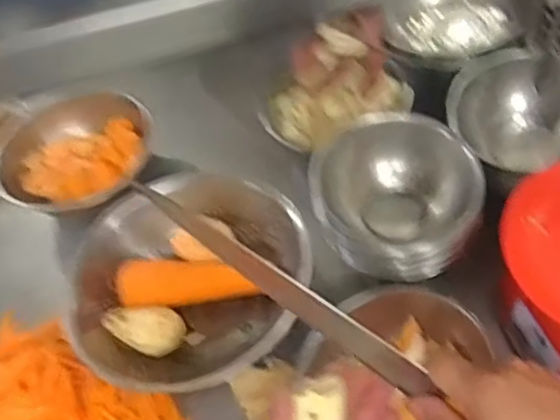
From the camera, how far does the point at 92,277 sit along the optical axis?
28.58 inches

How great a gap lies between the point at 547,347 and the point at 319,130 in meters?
0.371

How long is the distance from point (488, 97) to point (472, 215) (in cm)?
13.8

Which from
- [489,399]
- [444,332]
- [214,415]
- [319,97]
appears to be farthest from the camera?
[319,97]

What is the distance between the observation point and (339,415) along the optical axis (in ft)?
1.503

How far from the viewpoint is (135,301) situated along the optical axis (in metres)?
0.693

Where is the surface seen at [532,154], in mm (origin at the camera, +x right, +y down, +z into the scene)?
(282, -61, 678)

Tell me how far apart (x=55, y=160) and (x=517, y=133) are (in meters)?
0.526

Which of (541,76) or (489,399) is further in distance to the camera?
(541,76)

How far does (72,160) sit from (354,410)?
47.9 cm

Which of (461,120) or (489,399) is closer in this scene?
(489,399)

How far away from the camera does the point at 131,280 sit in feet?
2.279

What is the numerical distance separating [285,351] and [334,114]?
279 mm

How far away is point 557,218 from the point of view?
49.1 centimetres

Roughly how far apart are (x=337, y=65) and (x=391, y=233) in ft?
0.669

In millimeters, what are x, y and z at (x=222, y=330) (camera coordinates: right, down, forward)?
(-53, 121, 689)

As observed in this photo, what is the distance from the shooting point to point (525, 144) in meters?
0.678

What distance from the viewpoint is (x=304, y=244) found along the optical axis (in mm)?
639

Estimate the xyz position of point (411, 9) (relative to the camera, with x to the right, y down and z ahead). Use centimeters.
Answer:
(16.9, -25.9, 80.1)

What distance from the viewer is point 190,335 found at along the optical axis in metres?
0.690

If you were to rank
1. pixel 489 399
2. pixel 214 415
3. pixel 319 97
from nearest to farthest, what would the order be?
pixel 489 399 → pixel 214 415 → pixel 319 97

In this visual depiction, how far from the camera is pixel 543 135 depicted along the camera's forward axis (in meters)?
0.656
